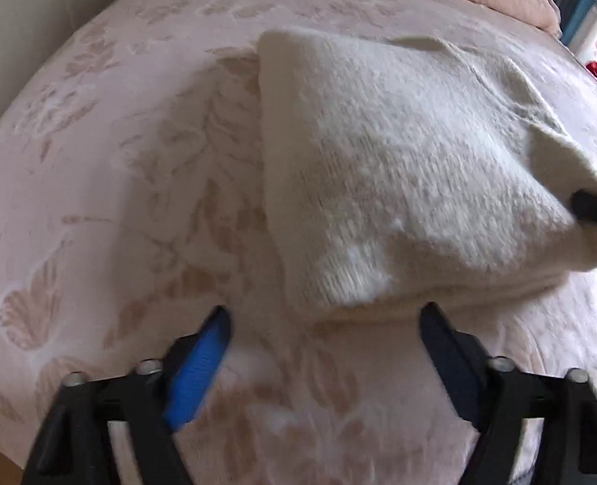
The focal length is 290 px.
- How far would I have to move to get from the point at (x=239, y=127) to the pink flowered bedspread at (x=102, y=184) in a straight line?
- Somewhere around 11.5 cm.
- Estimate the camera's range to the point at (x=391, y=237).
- About 12.1 cm.
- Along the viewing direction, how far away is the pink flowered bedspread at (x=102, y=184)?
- Estimated at 17.7 cm.
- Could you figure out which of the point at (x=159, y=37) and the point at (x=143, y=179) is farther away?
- The point at (x=159, y=37) is the farther one.
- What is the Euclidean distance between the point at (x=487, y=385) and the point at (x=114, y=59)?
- They're about 45.0 cm apart.
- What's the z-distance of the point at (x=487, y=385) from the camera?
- 6.2 cm, roughly.
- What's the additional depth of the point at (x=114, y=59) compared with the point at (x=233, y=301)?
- 11.5 cm more distance.
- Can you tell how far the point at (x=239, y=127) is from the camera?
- Depth: 21.0 cm.
